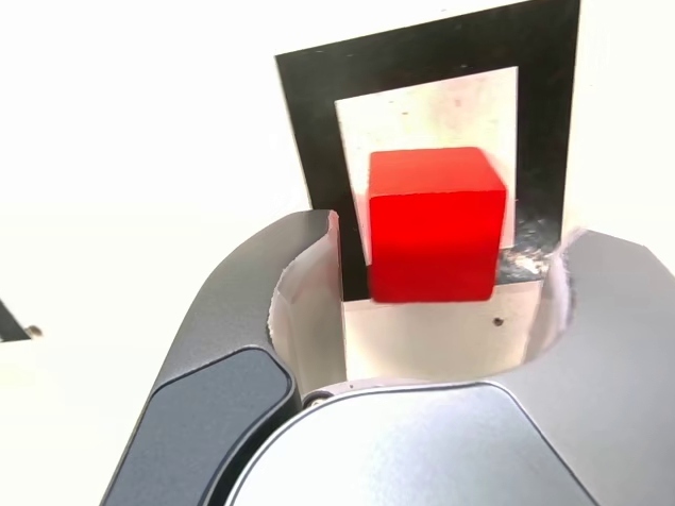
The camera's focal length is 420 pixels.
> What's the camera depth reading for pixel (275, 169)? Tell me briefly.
Roughly 16.2 cm.
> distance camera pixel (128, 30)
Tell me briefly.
Close to 14.0 cm.
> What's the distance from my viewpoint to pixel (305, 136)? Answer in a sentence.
The camera is 15.5 cm from pixel (305, 136).
